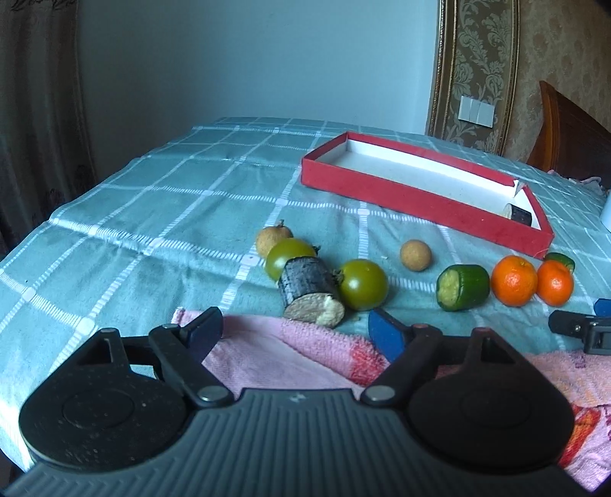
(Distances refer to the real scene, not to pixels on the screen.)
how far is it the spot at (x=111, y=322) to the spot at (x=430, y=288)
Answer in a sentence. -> The distance of the spot at (x=111, y=322) from the spot at (x=430, y=288) is about 23.6cm.
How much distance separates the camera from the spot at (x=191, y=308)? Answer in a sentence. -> The z-distance from the camera to the spot at (x=191, y=308) is 17.6cm.
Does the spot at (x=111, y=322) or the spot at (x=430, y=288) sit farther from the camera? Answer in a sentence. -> Seen from the camera, of the spot at (x=111, y=322) and the spot at (x=430, y=288) the further one is the spot at (x=430, y=288).
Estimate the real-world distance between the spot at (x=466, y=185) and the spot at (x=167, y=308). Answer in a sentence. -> In the real scene, the spot at (x=466, y=185) and the spot at (x=167, y=308) are separated by 43.5cm, point to point.
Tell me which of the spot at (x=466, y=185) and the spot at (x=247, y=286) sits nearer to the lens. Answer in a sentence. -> Of the spot at (x=247, y=286) and the spot at (x=466, y=185), the one nearer the lens is the spot at (x=247, y=286).
